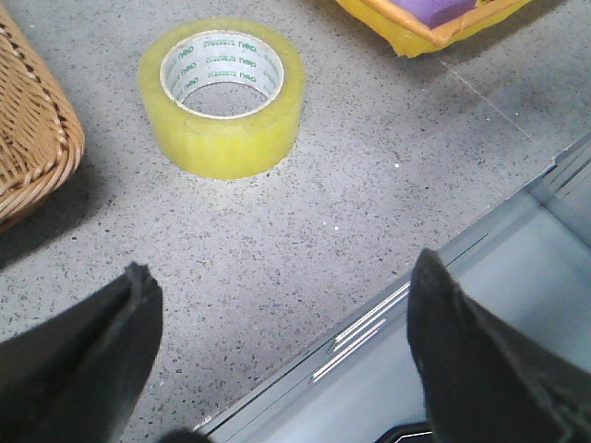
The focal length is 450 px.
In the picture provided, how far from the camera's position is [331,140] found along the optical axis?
34.3 cm

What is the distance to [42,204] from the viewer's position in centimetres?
29.3

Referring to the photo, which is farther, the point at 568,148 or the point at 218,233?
the point at 568,148

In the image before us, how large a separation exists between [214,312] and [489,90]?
286 mm

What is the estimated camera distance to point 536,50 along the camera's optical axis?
41.1cm

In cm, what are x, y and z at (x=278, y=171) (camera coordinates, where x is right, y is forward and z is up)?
(-1.3, 32.6, 2.2)

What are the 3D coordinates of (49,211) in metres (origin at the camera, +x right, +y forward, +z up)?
(-0.159, 0.294, -0.007)

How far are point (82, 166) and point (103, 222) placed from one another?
0.159 feet

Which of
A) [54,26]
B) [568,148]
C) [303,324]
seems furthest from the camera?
[54,26]

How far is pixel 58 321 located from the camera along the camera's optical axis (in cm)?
8.0

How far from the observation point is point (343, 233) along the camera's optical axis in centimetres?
30.3

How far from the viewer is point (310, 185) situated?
0.32 m

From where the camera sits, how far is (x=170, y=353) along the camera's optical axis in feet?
0.84

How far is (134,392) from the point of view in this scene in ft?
0.31

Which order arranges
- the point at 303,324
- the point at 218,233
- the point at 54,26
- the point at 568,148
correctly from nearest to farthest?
the point at 303,324 < the point at 218,233 < the point at 568,148 < the point at 54,26

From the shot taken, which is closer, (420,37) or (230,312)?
(230,312)

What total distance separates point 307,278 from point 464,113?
19.3 centimetres

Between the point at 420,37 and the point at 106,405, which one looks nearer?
the point at 106,405

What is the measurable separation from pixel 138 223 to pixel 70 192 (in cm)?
5.2

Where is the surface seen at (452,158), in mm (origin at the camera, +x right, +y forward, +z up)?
(118, 342, 32)

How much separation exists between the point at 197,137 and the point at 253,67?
0.315 feet

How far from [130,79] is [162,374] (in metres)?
0.23

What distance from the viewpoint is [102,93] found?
0.35 meters
